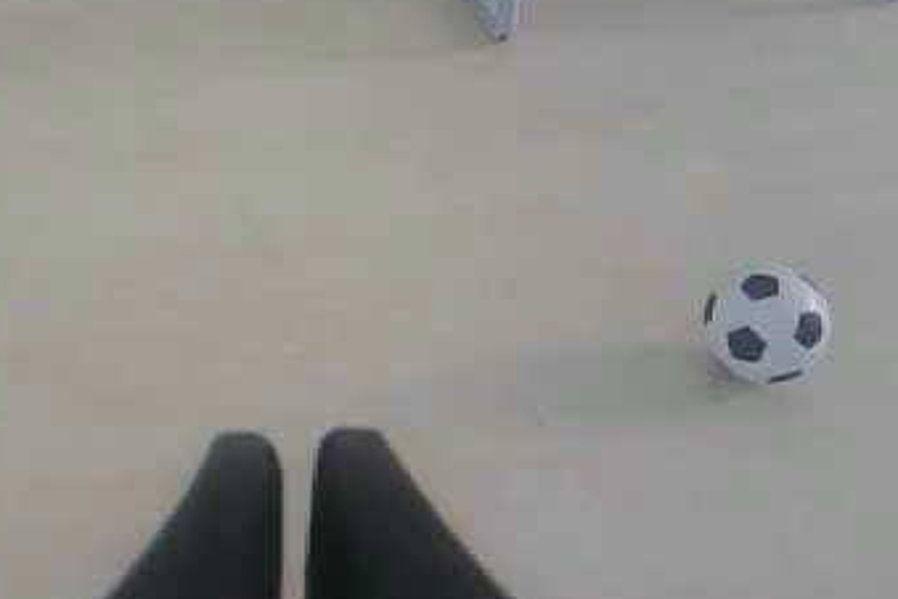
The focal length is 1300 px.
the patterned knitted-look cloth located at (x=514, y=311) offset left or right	Not visible
